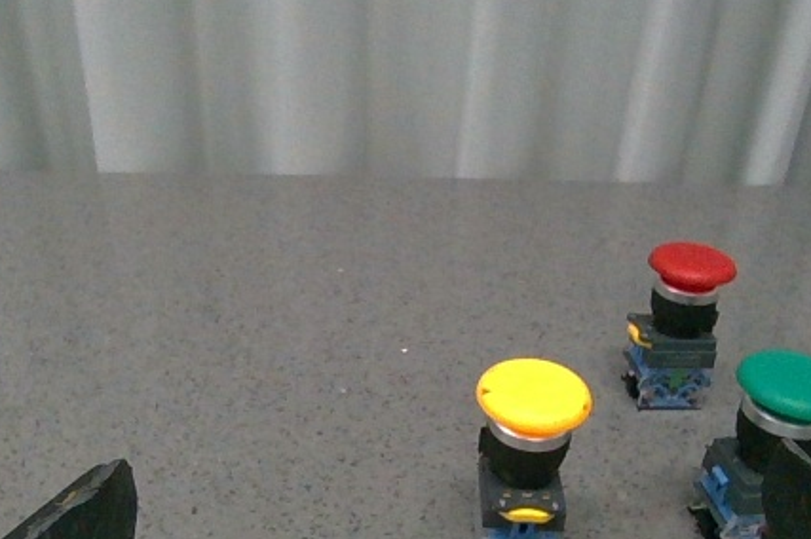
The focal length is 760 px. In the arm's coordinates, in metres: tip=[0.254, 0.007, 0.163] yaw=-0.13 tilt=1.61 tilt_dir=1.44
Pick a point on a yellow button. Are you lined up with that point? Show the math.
Yellow button: pixel (532, 397)
Going straight down, the gripper lands: below the picture
Gap right in the picture ≈ 0.049 m
Gap up in the picture ≈ 0.133 m
Picture right, in the arm's axes = (cos(yaw), sin(yaw)) = (cos(-0.13), sin(-0.13)) = (0.992, -0.130)
Picture up, in the arm's axes = (-sin(yaw), cos(yaw)) = (0.130, 0.992)
Move = gap right × picture right + gap up × picture up = 0.049 × (0.992, -0.130) + 0.133 × (0.130, 0.992) = (0.066, 0.126) m
Goal = tip + move = (0.254, 0.007) + (0.066, 0.126) = (0.320, 0.133) m
Length of the move = √(0.066² + 0.126²) = 0.142 m
Lined up (within 0.02 m)? 0.142 ≥ 0.02, so no
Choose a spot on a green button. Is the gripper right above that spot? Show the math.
Green button: pixel (798, 388)
Going straight down, the gripper lands: below the picture
Gap right in the picture ≈ 0.144 m
Gap up in the picture ≈ 0.140 m
Picture right, in the arm's axes = (cos(yaw), sin(yaw)) = (cos(-0.13), sin(-0.13)) = (0.992, -0.130)
Picture up, in the arm's axes = (-sin(yaw), cos(yaw)) = (0.130, 0.992)
Move = gap right × picture right + gap up × picture up = 0.144 × (0.992, -0.130) + 0.140 × (0.130, 0.992) = (0.161, 0.120) m
Goal = tip + move = (0.254, 0.007) + (0.161, 0.120) = (0.415, 0.127) m
Length of the move = √(0.161² + 0.120²) = 0.201 m
Lined up (within 0.02 m)? 0.201 ≥ 0.02, so no
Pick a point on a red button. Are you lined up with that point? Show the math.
Red button: pixel (694, 268)
Going straight down, the gripper lands: below the picture
Gap right in the picture ≈ 0.141 m
Gap up in the picture ≈ 0.229 m
Picture right, in the arm's axes = (cos(yaw), sin(yaw)) = (cos(-0.13), sin(-0.13)) = (0.992, -0.130)
Picture up, in the arm's axes = (-sin(yaw), cos(yaw)) = (0.130, 0.992)
Move = gap right × picture right + gap up × picture up = 0.141 × (0.992, -0.130) + 0.229 × (0.130, 0.992) = (0.170, 0.209) m
Goal = tip + move = (0.254, 0.007) + (0.170, 0.209) = (0.424, 0.216) m
Length of the move = √(0.170² + 0.209²) = 0.269 m
Lined up (within 0.02 m)? 0.269 ≥ 0.02, so no
